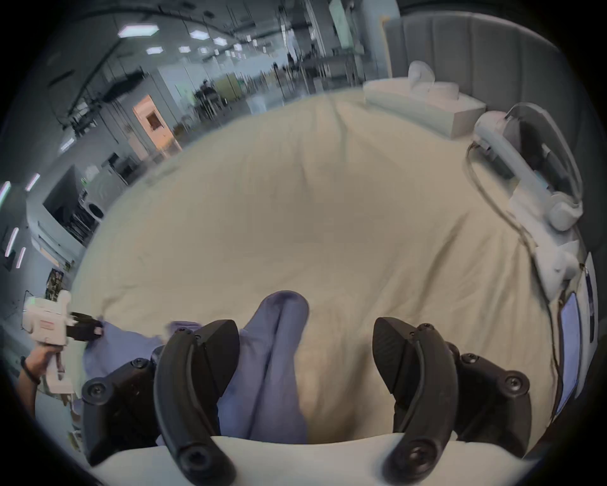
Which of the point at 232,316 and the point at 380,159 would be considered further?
the point at 380,159

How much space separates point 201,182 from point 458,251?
43.0cm

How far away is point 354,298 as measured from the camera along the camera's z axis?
0.14 m

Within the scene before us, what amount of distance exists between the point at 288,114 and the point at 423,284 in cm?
57.3

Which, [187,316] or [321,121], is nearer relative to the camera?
[187,316]

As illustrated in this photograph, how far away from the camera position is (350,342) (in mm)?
116

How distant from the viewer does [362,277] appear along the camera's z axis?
0.469 ft

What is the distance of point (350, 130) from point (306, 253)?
11.00 inches

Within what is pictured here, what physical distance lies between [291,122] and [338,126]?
0.15 metres

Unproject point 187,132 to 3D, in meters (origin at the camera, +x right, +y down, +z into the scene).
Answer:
(-3.708, -3.529, 4.236)

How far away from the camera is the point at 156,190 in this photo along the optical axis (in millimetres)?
421

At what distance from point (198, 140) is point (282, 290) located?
804 mm

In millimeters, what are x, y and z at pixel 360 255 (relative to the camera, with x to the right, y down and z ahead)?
(51, 11, 154)

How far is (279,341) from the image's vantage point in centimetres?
12.3

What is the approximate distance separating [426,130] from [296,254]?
351mm

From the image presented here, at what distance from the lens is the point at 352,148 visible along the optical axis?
258 mm

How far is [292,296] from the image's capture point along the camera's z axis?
139 mm

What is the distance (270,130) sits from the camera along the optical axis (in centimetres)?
39.9

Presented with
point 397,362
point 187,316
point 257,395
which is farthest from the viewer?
point 187,316

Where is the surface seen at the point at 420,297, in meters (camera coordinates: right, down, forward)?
(0.093, 0.043, 0.119)

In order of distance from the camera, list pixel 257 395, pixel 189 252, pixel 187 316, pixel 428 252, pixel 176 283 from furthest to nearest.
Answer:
pixel 189 252
pixel 176 283
pixel 187 316
pixel 428 252
pixel 257 395

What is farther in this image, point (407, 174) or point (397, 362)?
point (407, 174)

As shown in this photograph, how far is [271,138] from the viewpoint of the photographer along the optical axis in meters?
0.36
